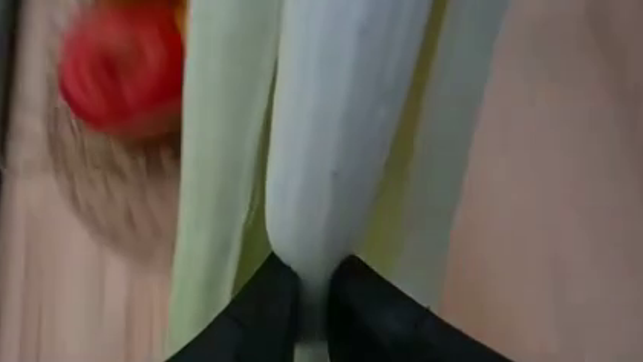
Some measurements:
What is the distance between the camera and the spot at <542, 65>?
About 33.3 cm.
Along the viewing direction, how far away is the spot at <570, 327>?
About 28.6 cm.
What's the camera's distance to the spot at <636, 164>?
About 30.1 cm.
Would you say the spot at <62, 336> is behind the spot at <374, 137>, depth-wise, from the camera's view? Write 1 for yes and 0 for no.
1
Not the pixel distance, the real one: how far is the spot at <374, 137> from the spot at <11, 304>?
About 44.4 cm.
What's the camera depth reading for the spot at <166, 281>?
About 37.0 cm.
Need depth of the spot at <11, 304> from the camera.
About 40.8 cm.
